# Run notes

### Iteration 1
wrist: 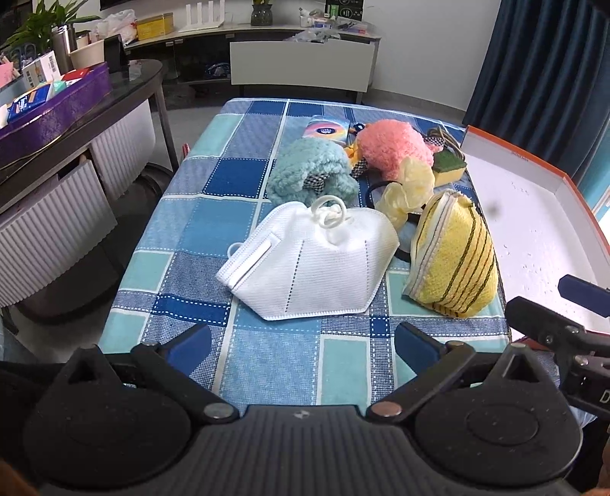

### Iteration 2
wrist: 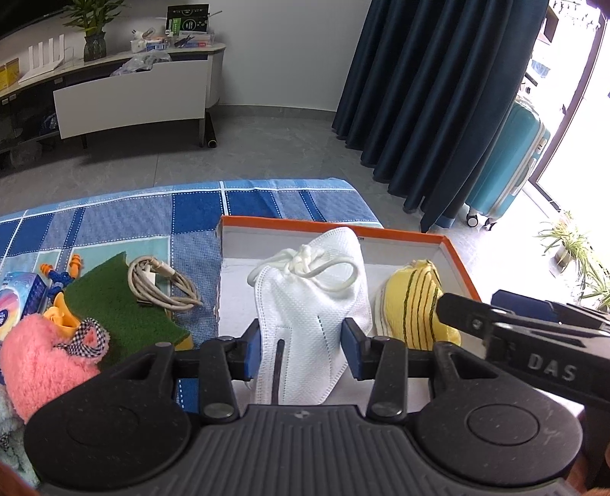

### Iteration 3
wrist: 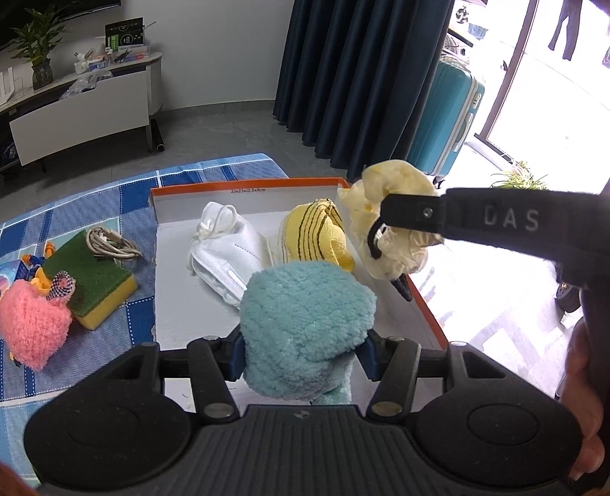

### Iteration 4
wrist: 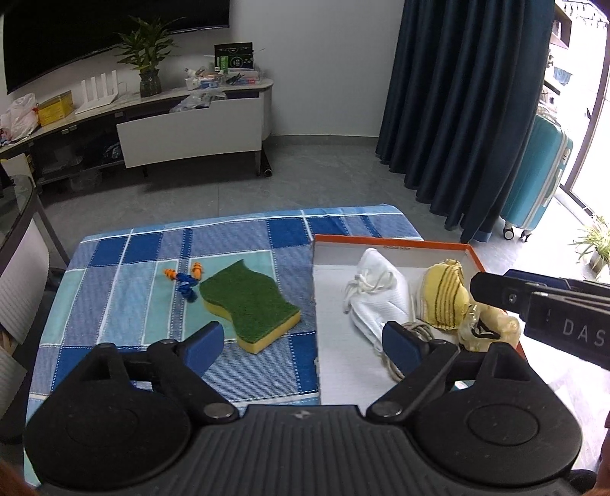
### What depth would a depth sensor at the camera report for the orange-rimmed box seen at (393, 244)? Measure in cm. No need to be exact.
~36 centimetres

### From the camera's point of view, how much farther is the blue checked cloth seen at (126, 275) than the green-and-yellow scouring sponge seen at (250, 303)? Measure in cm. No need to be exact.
~5 centimetres

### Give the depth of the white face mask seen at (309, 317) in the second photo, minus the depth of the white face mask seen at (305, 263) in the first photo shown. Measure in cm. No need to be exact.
-4 centimetres

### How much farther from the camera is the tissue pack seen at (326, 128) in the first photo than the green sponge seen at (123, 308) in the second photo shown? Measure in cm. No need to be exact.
15 centimetres

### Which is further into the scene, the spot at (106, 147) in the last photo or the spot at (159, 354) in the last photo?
the spot at (106, 147) in the last photo

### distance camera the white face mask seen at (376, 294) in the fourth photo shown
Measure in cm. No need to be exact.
~30 centimetres

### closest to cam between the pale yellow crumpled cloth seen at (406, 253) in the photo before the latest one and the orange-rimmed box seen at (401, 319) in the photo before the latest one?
the pale yellow crumpled cloth

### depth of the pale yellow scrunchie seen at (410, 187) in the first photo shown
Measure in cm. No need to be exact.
~20 centimetres

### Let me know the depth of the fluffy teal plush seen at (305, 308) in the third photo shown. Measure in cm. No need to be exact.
~11 centimetres

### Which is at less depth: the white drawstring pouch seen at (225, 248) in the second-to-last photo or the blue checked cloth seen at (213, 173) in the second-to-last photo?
the white drawstring pouch

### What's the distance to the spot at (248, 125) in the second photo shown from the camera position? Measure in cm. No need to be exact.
~138 centimetres

